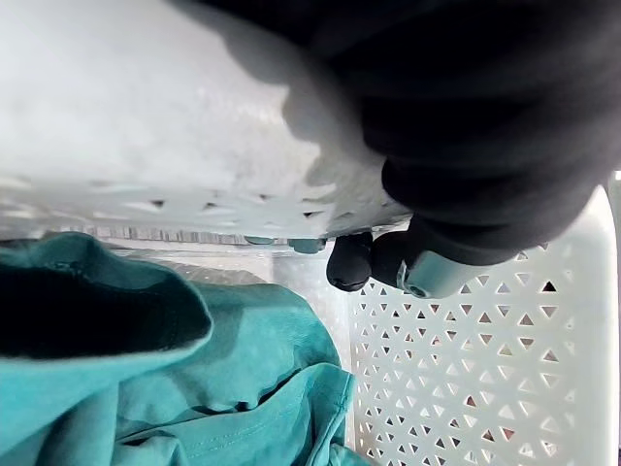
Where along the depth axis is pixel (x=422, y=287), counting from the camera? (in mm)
105 mm.

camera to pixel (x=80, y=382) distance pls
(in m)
About 0.076 m.

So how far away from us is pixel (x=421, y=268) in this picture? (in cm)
Close to 9.9 cm.

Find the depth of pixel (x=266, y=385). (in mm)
Roughly 169 mm.

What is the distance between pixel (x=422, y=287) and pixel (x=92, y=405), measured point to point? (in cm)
Best guess: 11.2 cm.

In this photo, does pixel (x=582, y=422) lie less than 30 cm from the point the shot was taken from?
Yes.

